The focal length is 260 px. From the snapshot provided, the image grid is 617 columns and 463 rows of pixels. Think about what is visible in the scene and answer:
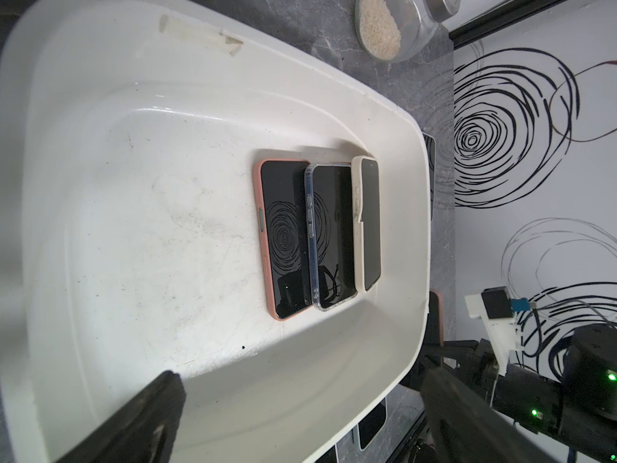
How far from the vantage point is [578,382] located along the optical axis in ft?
0.843

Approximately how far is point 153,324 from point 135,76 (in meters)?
0.156

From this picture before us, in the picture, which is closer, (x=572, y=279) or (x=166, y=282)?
(x=166, y=282)

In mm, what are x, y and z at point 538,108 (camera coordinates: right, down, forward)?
(466, -232, 537)

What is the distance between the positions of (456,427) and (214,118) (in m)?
0.232

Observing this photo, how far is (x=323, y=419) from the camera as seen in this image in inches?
8.93

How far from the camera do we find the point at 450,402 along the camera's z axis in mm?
82

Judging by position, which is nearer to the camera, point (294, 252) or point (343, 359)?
point (294, 252)

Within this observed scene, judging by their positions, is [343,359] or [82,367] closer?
[82,367]

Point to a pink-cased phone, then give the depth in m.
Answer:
(283, 241), 0.253 m

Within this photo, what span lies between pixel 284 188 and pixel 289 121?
63 mm

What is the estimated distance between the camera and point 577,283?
524 mm

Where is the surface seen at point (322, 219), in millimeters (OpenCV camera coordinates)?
(15, -12, 278)

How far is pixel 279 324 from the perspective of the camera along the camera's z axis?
0.882ft

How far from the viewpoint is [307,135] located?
0.283m

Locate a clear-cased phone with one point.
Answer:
(331, 241)

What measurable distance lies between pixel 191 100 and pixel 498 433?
0.767 ft

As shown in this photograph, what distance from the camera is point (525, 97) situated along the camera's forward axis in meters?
0.549

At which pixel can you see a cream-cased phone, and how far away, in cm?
(368,224), 31.3 cm

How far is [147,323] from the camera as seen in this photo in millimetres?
185
